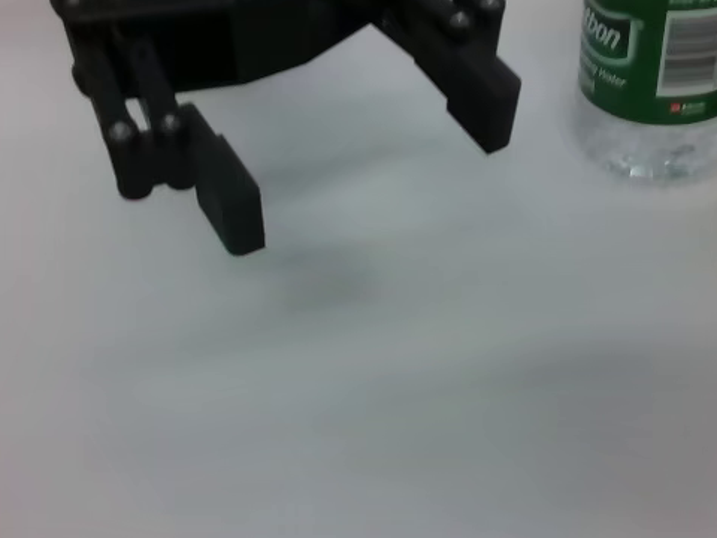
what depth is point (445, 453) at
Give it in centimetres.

26.2 centimeters.

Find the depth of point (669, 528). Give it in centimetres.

23.7 centimeters.

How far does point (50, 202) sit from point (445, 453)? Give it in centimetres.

20.2 centimeters.

